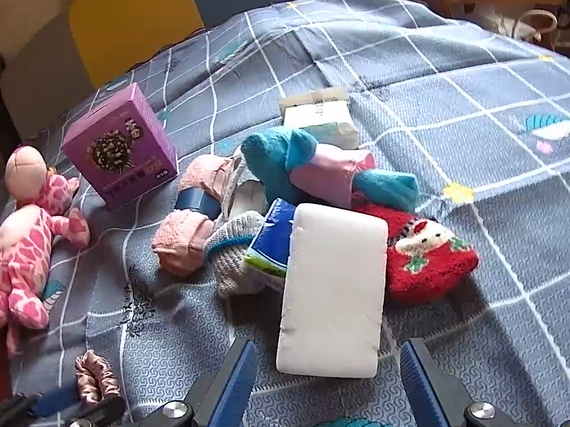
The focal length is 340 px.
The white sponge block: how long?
0.094 m
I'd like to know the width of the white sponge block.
0.055 m
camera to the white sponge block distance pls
0.183 m
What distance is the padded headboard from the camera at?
0.620 m
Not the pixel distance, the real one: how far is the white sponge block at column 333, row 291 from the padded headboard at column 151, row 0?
0.967 m
